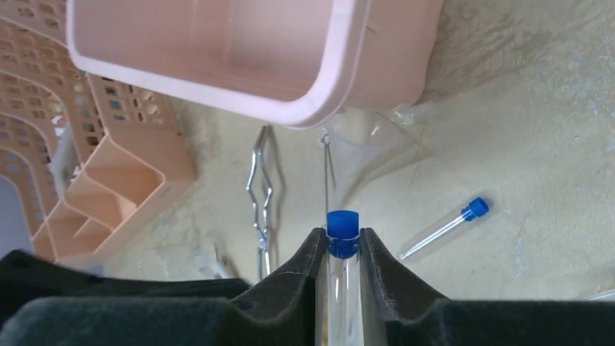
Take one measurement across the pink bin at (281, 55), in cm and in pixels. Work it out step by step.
Actual size: about 28.7 cm
Edges: (72, 58), (429, 58)
Size in the image = 429 - 72 = 357 px
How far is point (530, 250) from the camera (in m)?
0.255
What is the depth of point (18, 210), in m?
0.620
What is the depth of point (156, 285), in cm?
19.2
